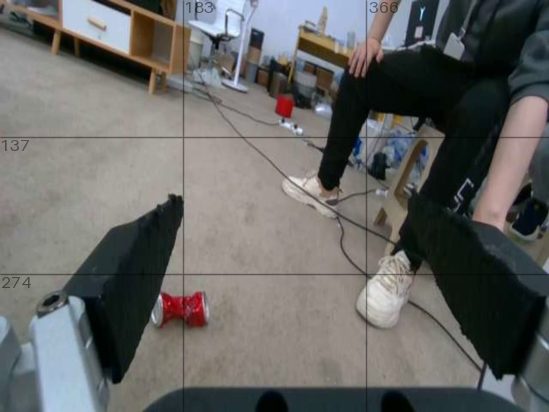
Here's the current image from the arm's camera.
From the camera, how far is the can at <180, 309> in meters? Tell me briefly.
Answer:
Roughly 0.57m.
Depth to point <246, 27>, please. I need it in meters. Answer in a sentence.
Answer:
That's 3.37m.
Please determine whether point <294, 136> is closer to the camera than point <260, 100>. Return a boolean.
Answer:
True
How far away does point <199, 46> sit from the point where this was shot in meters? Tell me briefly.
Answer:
Somewhere near 3.23m.
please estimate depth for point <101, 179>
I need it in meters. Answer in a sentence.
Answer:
It's roughly 0.91m from the lens.
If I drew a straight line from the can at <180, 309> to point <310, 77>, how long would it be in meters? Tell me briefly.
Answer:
3.76m or so.
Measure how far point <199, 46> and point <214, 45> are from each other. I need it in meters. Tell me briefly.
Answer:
~0.28m
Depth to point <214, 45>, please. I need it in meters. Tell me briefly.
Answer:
3.46m, roughly.
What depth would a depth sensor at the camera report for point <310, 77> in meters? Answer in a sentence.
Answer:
It's 3.93m away.
